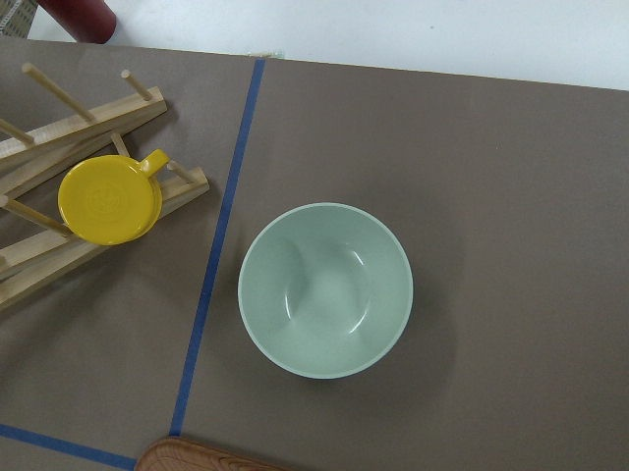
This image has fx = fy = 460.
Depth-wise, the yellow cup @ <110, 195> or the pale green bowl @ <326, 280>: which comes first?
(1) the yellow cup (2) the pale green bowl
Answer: 1
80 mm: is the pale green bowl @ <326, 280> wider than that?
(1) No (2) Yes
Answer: 2
